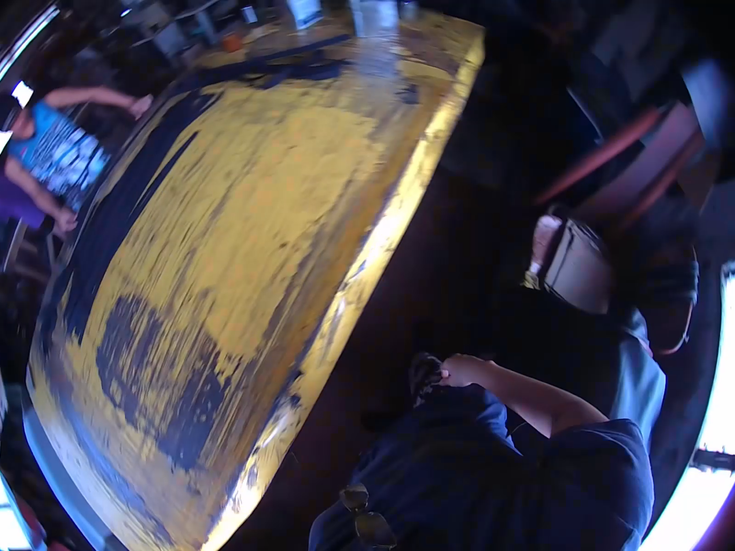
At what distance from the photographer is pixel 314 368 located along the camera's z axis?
0.50 meters

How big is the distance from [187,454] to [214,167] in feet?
2.31

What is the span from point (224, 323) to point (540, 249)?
3.081ft

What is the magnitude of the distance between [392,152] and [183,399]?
2.326ft

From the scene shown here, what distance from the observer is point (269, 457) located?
0.46 meters

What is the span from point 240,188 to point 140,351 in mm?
467

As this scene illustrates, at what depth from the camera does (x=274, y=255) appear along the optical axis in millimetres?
536

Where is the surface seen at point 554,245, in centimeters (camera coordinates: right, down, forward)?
(63.7, -10.7, 80.8)

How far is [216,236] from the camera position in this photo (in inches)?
22.00

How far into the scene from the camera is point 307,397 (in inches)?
19.24

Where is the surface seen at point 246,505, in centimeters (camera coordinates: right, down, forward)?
(-25.8, 50.9, 42.7)

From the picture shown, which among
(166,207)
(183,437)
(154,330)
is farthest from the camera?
(166,207)

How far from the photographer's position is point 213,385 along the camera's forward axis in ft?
1.56

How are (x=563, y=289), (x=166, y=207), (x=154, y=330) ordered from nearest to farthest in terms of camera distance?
(x=154, y=330)
(x=166, y=207)
(x=563, y=289)

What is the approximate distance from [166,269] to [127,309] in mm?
175

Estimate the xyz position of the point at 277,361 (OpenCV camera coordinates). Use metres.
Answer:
(-0.163, 0.156, 0.483)

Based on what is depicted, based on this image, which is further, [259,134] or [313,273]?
[259,134]

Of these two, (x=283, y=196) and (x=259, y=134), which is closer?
(x=283, y=196)

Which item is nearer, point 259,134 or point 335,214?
point 335,214

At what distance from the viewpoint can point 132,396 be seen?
466 mm

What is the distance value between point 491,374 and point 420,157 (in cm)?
47.7

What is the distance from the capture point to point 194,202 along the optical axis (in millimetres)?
591

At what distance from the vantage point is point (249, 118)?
25.96 inches
